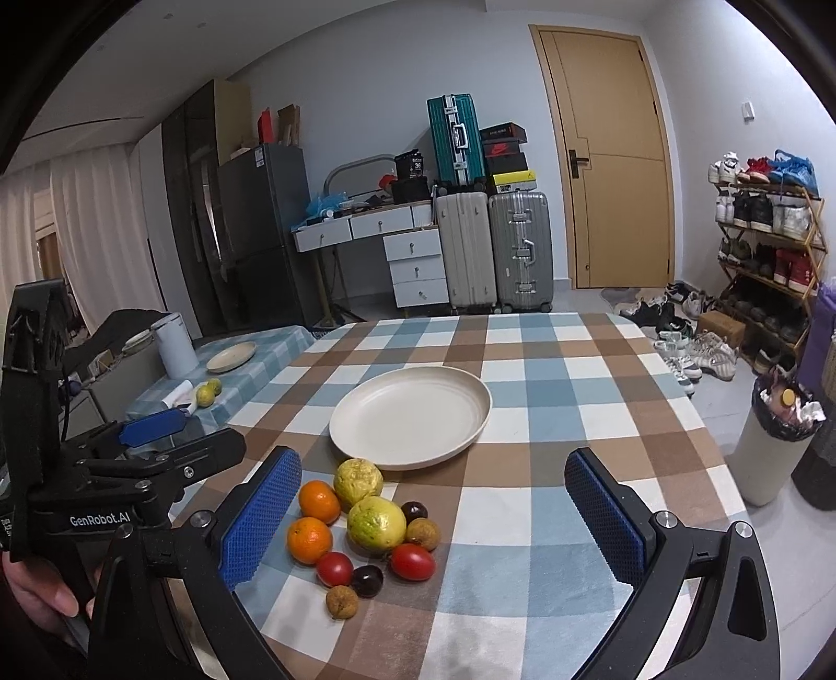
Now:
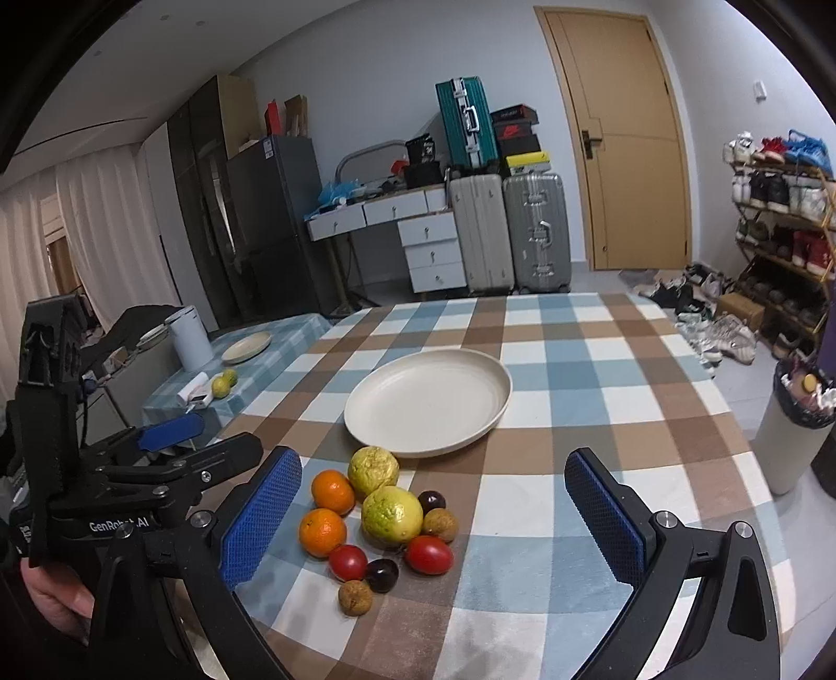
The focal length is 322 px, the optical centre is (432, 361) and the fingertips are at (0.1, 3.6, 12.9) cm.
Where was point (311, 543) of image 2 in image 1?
[298, 550]
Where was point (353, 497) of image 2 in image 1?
[339, 506]
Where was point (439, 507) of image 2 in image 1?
[422, 517]
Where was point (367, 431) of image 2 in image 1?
[351, 443]
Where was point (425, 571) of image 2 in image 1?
[409, 578]
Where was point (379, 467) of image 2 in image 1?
[364, 478]
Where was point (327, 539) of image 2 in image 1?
[314, 546]
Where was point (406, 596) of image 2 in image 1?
[391, 601]
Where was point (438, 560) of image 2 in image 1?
[421, 567]
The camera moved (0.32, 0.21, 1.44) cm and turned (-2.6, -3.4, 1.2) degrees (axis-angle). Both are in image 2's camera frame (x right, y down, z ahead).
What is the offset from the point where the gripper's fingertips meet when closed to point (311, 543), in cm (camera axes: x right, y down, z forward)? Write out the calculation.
Match in image 1: (298, 550)
Lens distortion: too large to triangulate
Depth: about 21.6 cm
Right of the camera: about -9.8 cm
Down from the camera: about 14.7 cm
From the fingertips = (right, down, depth) - fingertips = (-9.8, 14.7, 21.6) - (0.1, 3.6, 12.9) = (-9.9, 11.1, 8.7) cm
Would the fingertips close on that exact spot? no
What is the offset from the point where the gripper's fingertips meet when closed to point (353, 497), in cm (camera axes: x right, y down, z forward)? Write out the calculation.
Match in image 1: (339, 506)
Lens distortion: too large to triangulate
Depth: about 26.8 cm
Right of the camera: about -7.2 cm
Down from the camera: about 12.4 cm
From the fingertips = (right, down, depth) - fingertips = (-7.2, 12.4, 26.8) - (0.1, 3.6, 12.9) = (-7.3, 8.8, 13.9) cm
Would the fingertips close on that exact spot? no
